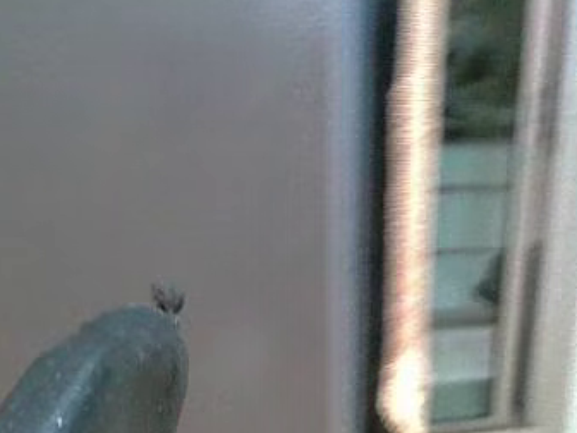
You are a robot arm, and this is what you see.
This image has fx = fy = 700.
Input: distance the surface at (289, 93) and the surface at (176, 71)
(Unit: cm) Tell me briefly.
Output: Somewhere around 4.1 centimeters.
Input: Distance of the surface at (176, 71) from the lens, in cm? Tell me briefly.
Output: It's 25.7 centimeters away.
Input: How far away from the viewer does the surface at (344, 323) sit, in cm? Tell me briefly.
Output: Estimated at 29.4 centimeters.
